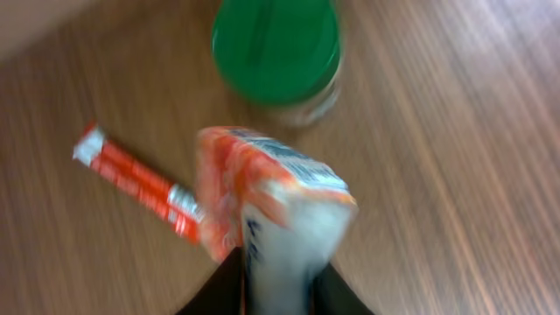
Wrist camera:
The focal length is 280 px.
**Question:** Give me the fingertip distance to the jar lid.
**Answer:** 0.105 m.

